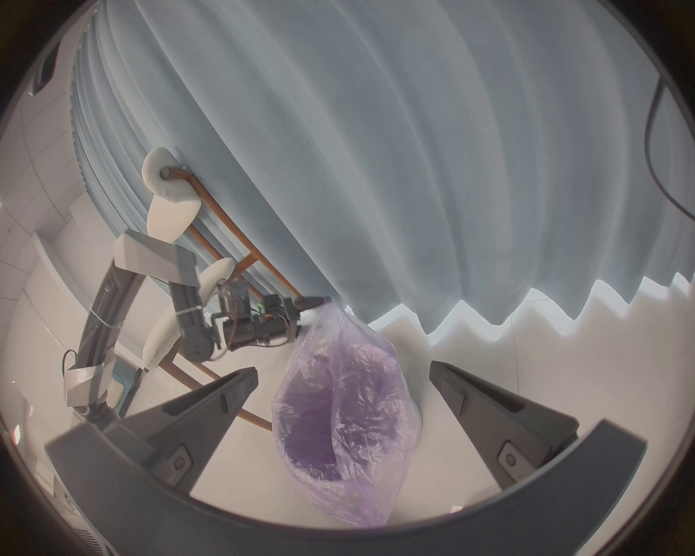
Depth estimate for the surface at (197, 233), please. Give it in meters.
0.590
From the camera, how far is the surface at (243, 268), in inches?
20.3
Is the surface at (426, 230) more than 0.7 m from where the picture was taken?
No
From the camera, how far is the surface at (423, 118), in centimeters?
21.2
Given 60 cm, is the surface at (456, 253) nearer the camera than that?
Yes
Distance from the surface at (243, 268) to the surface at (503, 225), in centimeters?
61.6
